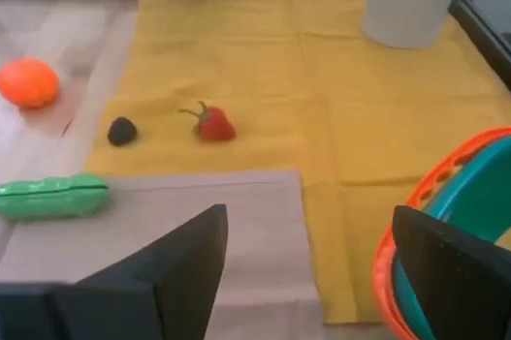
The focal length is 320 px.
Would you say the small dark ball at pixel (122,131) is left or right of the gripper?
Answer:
Left.
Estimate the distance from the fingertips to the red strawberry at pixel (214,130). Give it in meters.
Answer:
0.202 meters.
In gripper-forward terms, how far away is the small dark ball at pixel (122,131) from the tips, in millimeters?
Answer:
192 millimeters.
